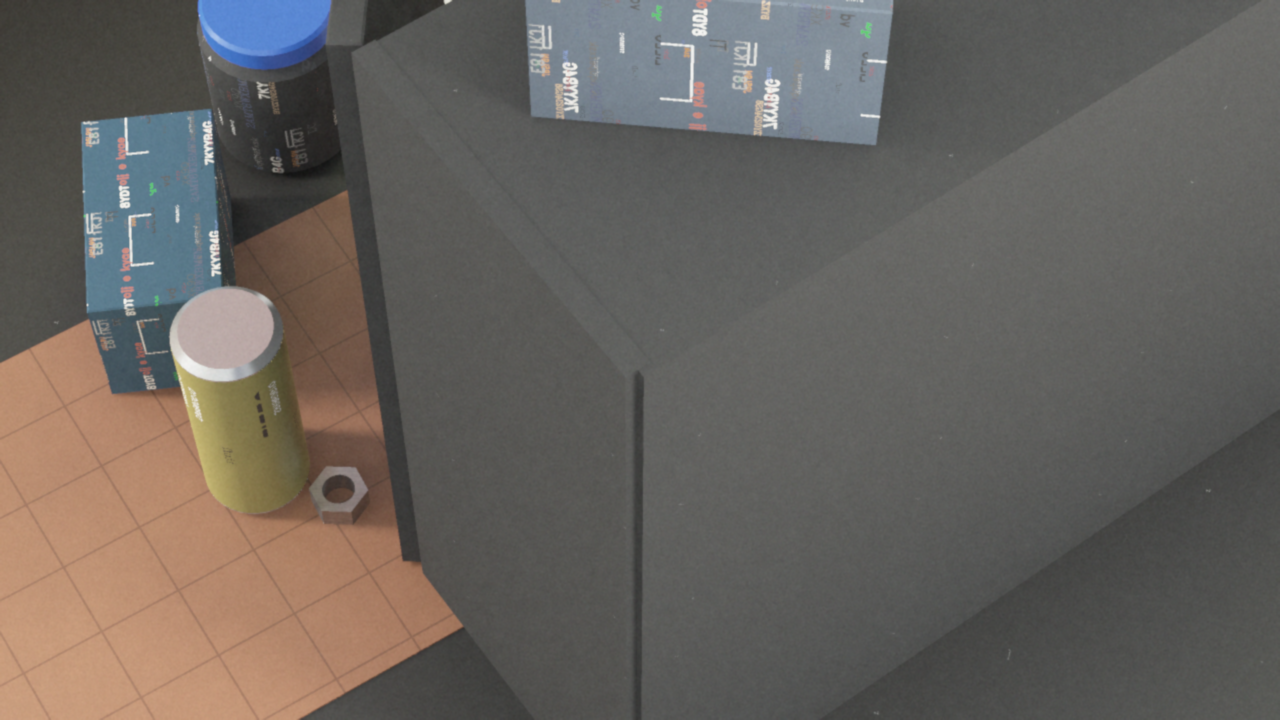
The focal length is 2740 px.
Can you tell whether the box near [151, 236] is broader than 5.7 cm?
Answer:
Yes
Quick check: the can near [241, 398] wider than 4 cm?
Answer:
Yes
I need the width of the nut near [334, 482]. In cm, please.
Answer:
3
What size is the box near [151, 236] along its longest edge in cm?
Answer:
14
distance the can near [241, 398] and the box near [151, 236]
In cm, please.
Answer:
14
